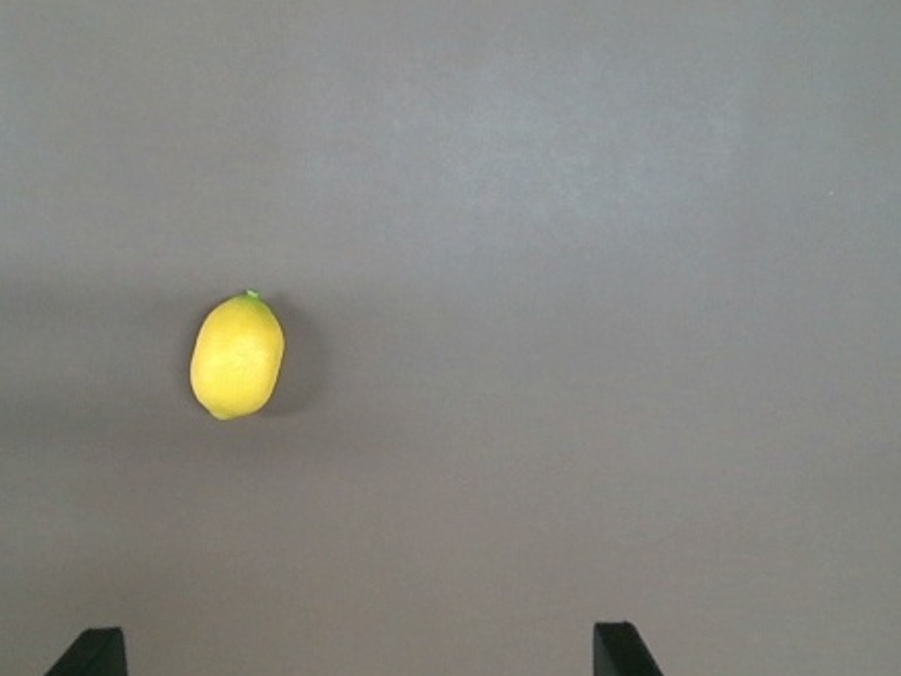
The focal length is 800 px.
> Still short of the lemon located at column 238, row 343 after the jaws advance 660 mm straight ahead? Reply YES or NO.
NO.
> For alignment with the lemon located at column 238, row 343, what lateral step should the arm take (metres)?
Left 0.105 m.
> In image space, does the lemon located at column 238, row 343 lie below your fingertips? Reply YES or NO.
NO.
